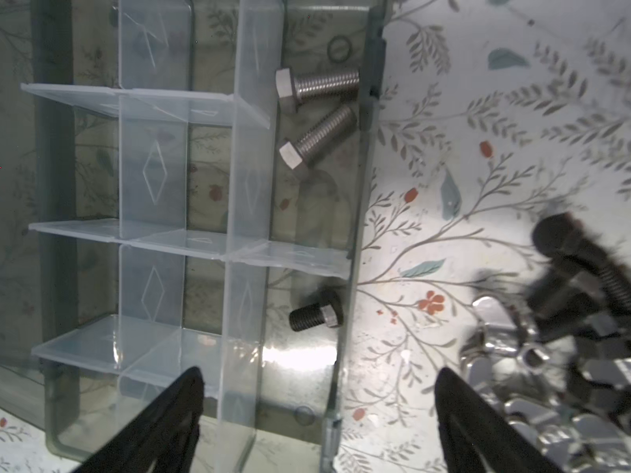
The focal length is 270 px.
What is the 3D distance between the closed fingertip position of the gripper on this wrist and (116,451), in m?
0.057

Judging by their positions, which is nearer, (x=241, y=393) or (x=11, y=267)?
(x=241, y=393)

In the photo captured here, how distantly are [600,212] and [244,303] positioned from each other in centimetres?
21.6

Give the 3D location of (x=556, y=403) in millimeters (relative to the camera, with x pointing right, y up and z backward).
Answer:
(145, -94, -159)

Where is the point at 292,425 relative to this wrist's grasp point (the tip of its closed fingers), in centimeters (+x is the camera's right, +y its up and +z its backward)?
(-1.8, -8.6, -11.0)

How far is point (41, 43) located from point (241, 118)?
0.136 metres

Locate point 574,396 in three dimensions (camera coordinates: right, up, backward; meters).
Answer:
(0.154, -0.088, -0.156)

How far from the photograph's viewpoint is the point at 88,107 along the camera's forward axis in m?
0.173

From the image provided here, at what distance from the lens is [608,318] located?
14.0cm

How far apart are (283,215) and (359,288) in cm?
7.1

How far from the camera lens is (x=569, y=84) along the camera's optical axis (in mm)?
147

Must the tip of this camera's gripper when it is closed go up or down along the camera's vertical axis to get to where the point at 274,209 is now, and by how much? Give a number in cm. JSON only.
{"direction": "up", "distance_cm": 6.6}

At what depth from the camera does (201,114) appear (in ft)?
0.531

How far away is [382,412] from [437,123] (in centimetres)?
18.9

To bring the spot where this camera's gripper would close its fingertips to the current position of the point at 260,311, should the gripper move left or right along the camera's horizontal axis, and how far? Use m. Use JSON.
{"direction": "left", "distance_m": 0.039}

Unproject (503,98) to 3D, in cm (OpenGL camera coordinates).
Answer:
(11.2, 7.7, -15.4)

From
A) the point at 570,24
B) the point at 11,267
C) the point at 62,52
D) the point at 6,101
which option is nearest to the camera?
the point at 570,24

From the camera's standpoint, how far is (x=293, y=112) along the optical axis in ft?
0.533

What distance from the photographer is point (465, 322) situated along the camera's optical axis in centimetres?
17.5

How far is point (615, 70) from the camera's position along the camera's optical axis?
5.61 inches

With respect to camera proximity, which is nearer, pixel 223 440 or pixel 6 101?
pixel 223 440

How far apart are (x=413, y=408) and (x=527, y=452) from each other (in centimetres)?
14.5

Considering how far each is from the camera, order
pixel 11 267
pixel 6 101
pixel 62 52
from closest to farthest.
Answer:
pixel 62 52
pixel 6 101
pixel 11 267

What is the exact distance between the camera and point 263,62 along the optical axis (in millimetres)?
146

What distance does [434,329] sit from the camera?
0.179 metres

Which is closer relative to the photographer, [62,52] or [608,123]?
[608,123]

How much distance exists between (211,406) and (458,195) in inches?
9.16
